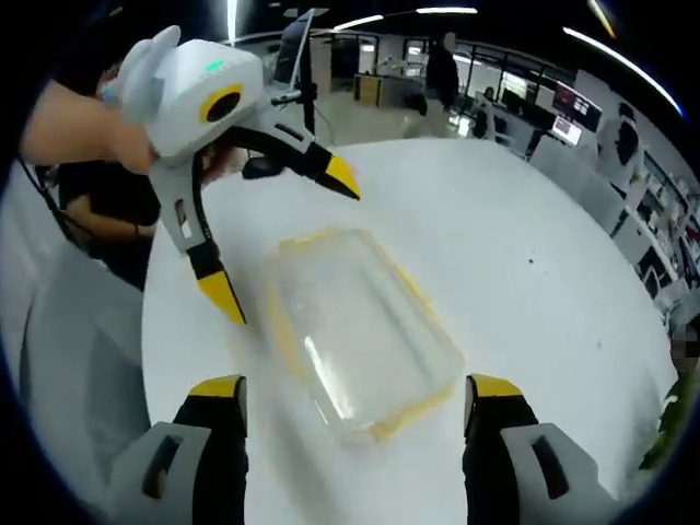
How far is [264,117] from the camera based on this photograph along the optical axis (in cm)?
13.7

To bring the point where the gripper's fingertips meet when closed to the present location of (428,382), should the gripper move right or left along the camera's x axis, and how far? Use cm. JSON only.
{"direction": "right", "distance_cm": 6.2}

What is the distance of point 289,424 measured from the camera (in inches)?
6.74

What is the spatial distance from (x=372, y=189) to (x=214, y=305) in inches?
12.79

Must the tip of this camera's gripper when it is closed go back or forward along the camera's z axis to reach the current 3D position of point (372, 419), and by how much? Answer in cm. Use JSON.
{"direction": "forward", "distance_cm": 5.1}

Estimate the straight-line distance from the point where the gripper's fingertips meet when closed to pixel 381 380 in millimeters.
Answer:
93

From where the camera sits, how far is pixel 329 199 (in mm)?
384

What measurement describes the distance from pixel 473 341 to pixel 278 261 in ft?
0.848

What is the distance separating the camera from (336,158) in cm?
18.2

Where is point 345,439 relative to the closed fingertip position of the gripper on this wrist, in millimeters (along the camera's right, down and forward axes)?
(-20, 96, 38)

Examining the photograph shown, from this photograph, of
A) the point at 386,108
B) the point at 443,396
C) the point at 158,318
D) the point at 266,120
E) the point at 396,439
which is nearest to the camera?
the point at 266,120

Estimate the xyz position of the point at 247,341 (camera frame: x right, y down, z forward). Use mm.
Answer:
(-114, 78, 221)

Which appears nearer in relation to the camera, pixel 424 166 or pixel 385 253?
pixel 385 253

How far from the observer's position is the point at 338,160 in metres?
0.184

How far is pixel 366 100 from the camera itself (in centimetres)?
356.2

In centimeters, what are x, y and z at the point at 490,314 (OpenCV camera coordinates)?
(17.1, 5.7, 25.1)

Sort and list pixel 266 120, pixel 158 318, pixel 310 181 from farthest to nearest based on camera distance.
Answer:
pixel 310 181
pixel 158 318
pixel 266 120

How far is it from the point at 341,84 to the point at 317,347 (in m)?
5.213

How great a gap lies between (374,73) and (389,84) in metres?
0.641

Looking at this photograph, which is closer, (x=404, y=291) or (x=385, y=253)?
(x=404, y=291)

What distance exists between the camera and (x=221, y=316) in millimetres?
236

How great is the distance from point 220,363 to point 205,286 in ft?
0.384

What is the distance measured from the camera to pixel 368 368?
0.693ft

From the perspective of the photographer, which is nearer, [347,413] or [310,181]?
[347,413]

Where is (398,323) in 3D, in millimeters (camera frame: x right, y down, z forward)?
(48, 59, 244)

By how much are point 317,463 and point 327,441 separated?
25 mm

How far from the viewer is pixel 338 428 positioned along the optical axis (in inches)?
6.80
